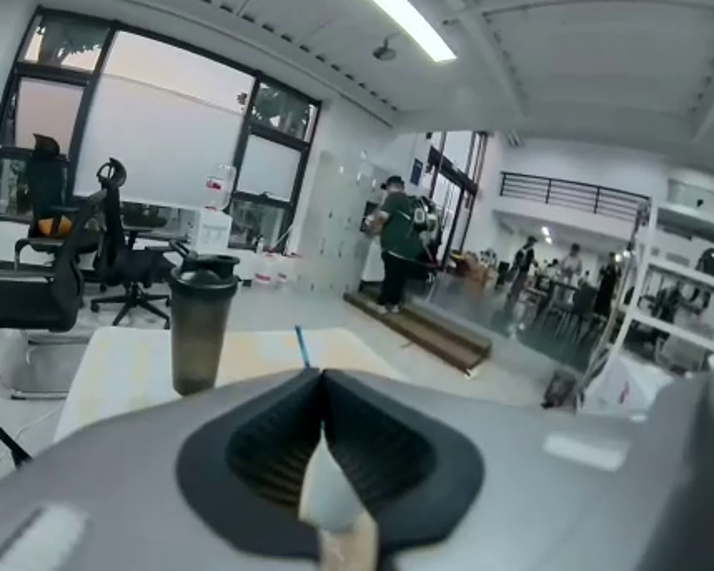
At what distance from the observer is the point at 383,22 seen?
1.463m

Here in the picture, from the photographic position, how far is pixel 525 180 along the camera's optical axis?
451.6cm

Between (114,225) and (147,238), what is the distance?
1025 mm

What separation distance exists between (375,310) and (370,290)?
0.641m

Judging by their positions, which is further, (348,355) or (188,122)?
(188,122)

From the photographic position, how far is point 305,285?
289.7 cm

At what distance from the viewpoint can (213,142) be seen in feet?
6.916

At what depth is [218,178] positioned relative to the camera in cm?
184.6

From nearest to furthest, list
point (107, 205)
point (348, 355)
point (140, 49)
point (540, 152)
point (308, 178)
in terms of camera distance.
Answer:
point (348, 355) → point (107, 205) → point (140, 49) → point (308, 178) → point (540, 152)

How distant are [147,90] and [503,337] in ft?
14.834

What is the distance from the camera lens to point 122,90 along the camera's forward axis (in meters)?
1.265

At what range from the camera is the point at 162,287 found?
76.35 inches

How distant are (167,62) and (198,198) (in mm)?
1521

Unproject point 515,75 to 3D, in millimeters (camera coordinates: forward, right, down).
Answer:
(1756, 1633, -1917)

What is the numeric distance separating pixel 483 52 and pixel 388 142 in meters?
2.156

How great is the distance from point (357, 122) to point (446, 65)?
138.4 cm

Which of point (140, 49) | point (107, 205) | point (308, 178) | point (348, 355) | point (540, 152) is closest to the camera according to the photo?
point (348, 355)

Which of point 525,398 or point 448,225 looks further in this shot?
point 448,225

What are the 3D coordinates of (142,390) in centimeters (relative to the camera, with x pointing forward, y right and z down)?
(27.9, -30.2, 16.8)

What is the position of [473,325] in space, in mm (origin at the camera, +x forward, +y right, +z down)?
(2872, 1347, 480)

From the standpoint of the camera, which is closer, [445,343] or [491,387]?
[491,387]

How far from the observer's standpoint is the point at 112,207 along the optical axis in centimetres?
97.4

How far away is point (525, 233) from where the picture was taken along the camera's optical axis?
517.2cm
